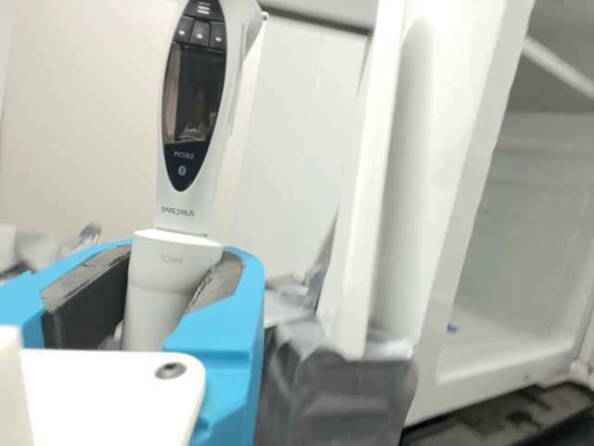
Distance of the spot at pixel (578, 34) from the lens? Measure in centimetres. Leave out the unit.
48.5
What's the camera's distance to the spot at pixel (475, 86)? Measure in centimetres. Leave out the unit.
28.3
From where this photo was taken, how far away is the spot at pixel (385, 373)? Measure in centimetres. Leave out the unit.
29.0
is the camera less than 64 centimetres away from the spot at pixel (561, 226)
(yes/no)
yes
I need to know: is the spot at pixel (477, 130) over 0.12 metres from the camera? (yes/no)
yes
